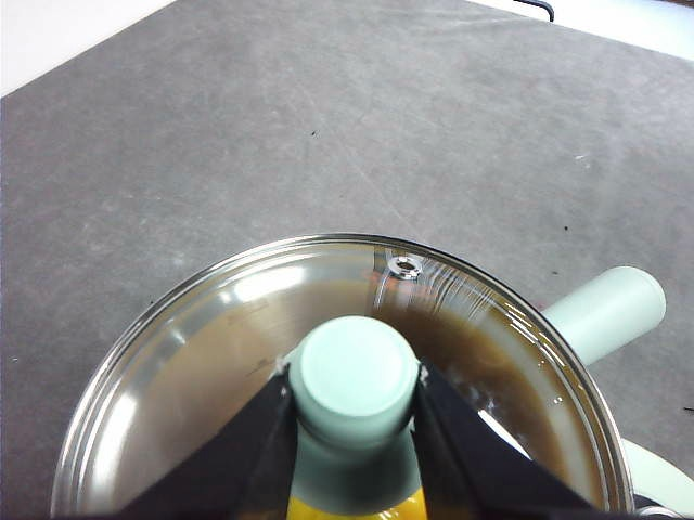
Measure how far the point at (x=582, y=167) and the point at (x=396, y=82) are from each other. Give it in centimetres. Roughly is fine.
21 cm.
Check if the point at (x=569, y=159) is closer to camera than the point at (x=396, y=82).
Yes.
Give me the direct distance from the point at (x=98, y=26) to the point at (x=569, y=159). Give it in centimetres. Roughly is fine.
52 cm.
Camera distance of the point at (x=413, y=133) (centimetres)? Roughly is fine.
48 cm.
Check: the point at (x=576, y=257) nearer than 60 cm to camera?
Yes.
